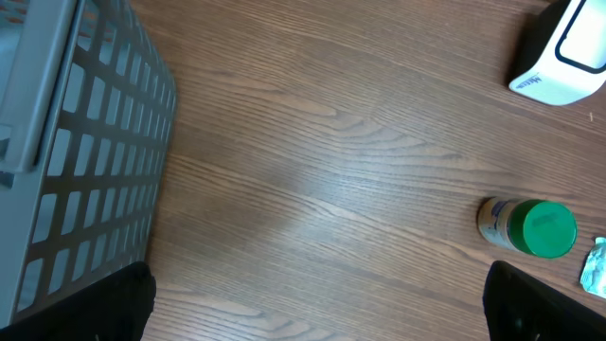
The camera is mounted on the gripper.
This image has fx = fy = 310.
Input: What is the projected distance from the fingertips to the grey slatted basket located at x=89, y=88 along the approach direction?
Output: Only counting the approach direction, the grey slatted basket located at x=89, y=88 is forward of the fingertip plane by 104 millimetres.
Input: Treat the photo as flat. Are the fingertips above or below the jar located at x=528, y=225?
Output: The fingertips appear below the jar located at x=528, y=225 in the photo.
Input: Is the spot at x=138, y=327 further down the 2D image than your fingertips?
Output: Yes.
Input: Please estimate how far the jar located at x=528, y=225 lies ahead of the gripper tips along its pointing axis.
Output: The jar located at x=528, y=225 lies ahead of the gripper tips, along the gripper axis, by 211 millimetres.
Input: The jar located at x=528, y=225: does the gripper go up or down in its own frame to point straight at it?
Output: To aim directly at the jar located at x=528, y=225, the end effector must shift, in its own frame, down.
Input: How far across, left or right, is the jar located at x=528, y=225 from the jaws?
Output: Taken left-right from the claw, the jar located at x=528, y=225 is located 252 millimetres to the right.
